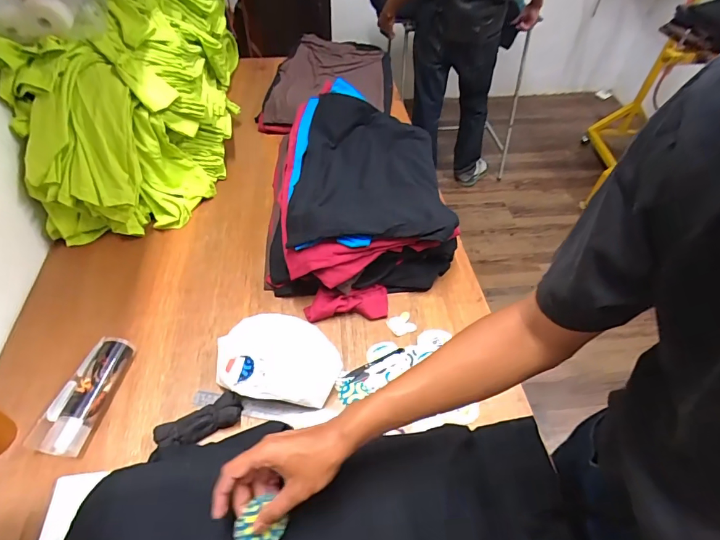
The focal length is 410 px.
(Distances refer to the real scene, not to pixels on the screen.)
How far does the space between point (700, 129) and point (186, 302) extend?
0.80 metres

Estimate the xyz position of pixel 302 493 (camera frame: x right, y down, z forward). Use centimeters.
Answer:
(-6.1, 23.6, 44.1)

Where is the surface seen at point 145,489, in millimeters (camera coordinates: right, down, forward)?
(-264, 270, 511)

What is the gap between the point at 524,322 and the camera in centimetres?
42.9

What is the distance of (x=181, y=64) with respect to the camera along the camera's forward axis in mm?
864

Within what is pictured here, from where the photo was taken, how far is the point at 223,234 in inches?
36.36

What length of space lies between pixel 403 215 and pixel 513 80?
7.007ft

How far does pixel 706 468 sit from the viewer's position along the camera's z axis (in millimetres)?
315

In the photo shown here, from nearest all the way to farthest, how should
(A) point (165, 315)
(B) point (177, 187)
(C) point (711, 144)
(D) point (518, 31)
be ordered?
(C) point (711, 144)
(A) point (165, 315)
(B) point (177, 187)
(D) point (518, 31)

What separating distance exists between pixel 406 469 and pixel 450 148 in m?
2.26

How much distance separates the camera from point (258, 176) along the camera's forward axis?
1.08 metres

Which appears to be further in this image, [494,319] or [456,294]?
[456,294]

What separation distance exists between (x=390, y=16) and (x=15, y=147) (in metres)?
1.57

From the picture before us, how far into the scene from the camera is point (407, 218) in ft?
2.53

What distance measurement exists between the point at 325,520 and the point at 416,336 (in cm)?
36.9

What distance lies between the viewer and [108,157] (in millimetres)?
796

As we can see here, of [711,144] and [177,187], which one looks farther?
[177,187]

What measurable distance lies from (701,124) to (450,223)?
0.53 metres

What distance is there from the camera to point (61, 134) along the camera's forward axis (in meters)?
0.77

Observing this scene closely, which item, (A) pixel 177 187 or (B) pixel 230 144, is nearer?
(A) pixel 177 187

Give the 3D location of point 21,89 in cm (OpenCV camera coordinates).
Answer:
(-63.6, -33.8, 76.4)

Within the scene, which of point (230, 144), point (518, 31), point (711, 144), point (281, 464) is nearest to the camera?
point (711, 144)

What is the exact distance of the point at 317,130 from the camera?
100.1cm
